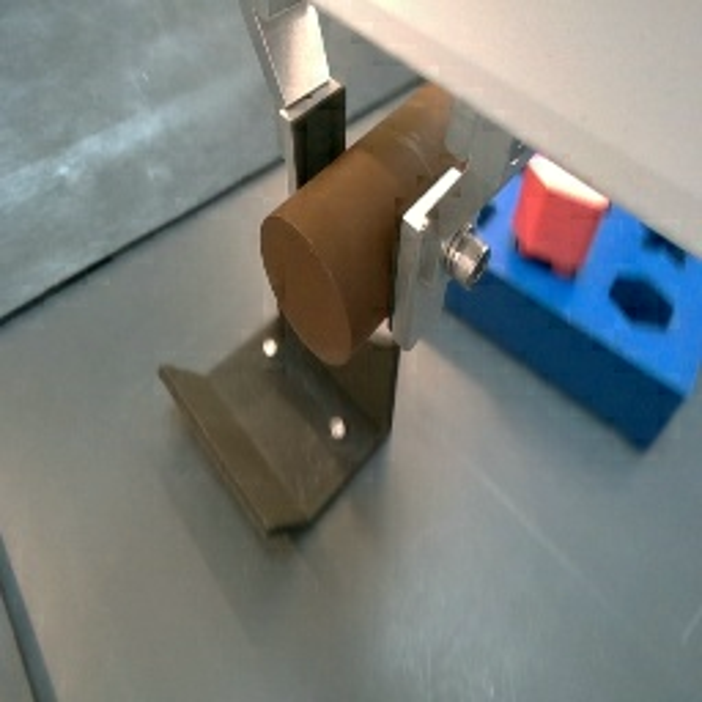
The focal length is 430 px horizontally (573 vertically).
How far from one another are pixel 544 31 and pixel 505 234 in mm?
289

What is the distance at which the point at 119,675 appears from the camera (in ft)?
0.74

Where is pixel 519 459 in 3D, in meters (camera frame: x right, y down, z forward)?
(0.120, 0.056, 0.291)

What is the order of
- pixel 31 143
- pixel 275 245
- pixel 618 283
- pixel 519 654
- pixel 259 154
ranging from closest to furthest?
pixel 275 245 → pixel 519 654 → pixel 618 283 → pixel 31 143 → pixel 259 154

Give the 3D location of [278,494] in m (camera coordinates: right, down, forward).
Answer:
(-0.039, 0.065, 0.259)

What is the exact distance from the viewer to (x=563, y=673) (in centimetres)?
22.6

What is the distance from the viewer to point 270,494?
9.95 inches

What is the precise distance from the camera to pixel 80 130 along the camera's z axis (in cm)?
38.4

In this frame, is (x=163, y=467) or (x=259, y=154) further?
(x=259, y=154)

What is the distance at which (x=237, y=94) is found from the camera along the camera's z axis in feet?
1.50

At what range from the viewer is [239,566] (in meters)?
0.25

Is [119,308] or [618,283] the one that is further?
[119,308]

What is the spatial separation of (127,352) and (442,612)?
27.2 cm

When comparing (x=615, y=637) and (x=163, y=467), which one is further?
(x=163, y=467)

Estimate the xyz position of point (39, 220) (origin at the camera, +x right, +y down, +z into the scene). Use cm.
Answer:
(-26.1, -8.4, 36.5)

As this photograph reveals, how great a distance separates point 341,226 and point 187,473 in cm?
21.4

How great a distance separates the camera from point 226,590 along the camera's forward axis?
24.7 cm

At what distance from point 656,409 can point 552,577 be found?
10.9 centimetres

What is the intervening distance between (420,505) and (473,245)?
0.19 m

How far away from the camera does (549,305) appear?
0.29 m

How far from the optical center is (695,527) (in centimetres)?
26.6

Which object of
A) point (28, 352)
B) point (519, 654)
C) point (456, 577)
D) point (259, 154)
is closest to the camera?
point (519, 654)

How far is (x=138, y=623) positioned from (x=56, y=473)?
4.16 inches
